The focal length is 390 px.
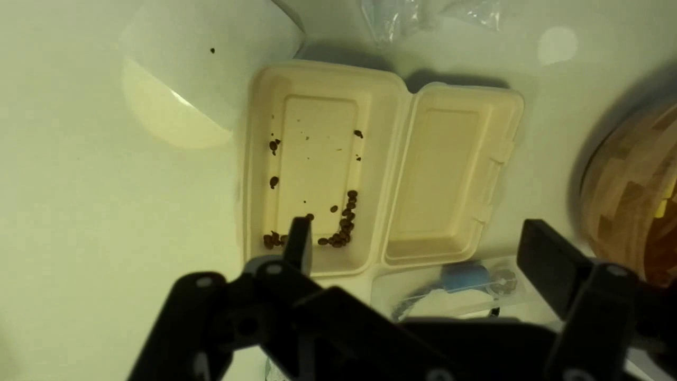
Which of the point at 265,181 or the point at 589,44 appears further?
the point at 589,44

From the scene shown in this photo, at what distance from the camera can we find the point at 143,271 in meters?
0.422

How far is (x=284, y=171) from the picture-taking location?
42.0 centimetres

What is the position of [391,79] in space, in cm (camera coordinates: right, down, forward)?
(4.8, -10.7, 37.1)

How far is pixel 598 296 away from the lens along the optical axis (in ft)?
0.317

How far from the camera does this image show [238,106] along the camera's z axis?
385mm

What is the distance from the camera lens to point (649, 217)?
1.366 ft

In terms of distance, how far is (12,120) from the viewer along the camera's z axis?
0.336 metres

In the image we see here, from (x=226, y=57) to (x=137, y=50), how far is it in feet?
0.245

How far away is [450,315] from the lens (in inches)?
21.72

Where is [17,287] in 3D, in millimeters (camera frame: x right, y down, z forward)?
(-325, 96, 391)

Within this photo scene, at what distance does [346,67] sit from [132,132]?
21.0cm

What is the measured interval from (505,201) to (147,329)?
48.1 centimetres

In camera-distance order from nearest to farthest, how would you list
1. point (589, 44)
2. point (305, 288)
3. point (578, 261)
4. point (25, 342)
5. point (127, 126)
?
point (305, 288) < point (578, 261) < point (127, 126) < point (25, 342) < point (589, 44)

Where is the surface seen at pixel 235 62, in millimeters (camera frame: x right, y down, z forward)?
(-100, -123, 368)

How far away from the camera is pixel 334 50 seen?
1.282ft

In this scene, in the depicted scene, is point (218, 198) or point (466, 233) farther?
point (466, 233)

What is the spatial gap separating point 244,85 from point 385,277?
0.302m

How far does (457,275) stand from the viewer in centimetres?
53.2

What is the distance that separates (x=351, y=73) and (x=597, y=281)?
28.6 cm

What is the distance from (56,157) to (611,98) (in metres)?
0.649

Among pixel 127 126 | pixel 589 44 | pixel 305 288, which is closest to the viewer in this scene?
pixel 305 288
